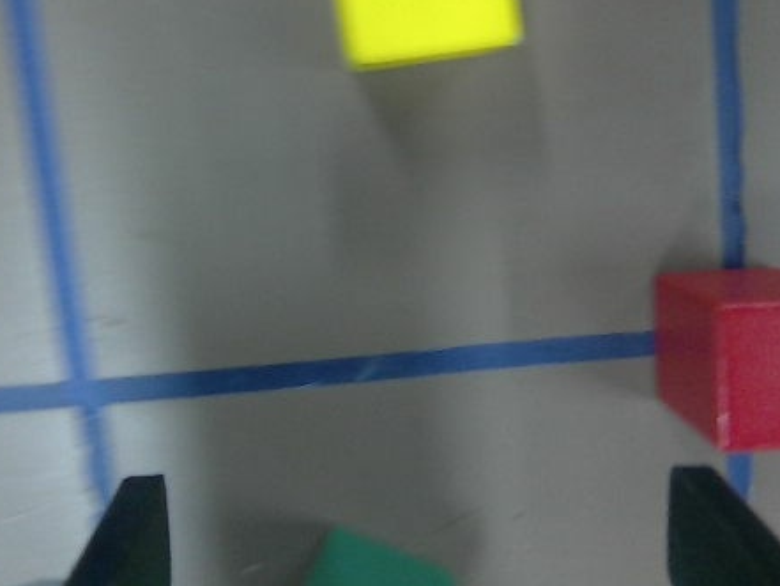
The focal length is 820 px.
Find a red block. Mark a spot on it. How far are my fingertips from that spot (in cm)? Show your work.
Where the fingertips would meet: pixel (411, 488), depth ≈ 16.0 cm
Red block: pixel (761, 346), depth ≈ 30.4 cm
Ahead = object depth - fingertip depth = 30.4 - 16.0 = 14.4 cm
Right of the fingertips ≈ 14.1 cm
Down from the fingertips ≈ 0.0 cm
Total distance = sqrt(ahead^2 + right^2 + down^2) = sqrt(14.4^2 + 14.1^2 + 0.0^2) = 20.2 cm
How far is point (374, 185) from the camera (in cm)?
34.2
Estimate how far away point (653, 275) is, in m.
0.35
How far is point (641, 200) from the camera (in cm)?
34.8
